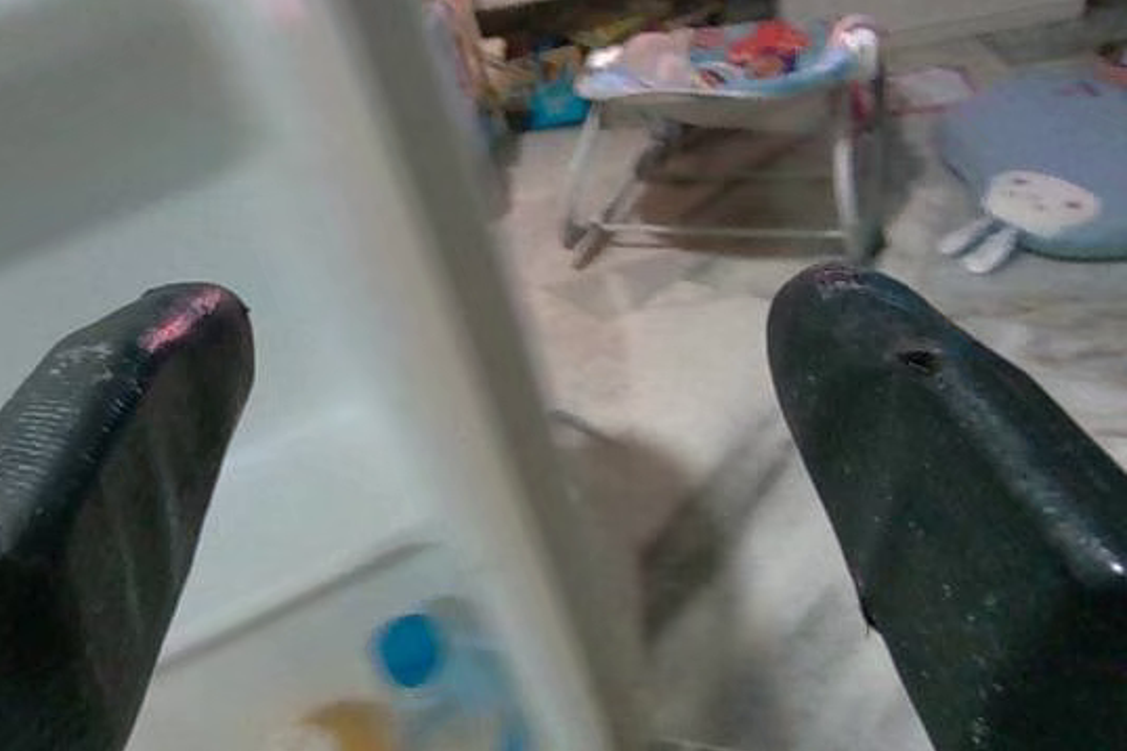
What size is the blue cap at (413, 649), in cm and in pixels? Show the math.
Real size ~ 2.9 cm
Edge pixels: (381, 666), (441, 636)
Size in the image = sqrt((441 - 381)**2 + (666 - 636)**2) = 67 px
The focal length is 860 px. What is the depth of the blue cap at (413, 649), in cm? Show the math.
Depth = focal length * real size / size in the image = 860 * 2.9 / 67 = 37.2 cm
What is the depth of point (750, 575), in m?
0.911
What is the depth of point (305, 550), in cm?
29.6
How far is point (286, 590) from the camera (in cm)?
29.1
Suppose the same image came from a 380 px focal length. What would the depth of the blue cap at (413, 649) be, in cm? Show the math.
Depth = focal length * real size / size in the image = 380 * 2.9 / 67 = 16.4 cm
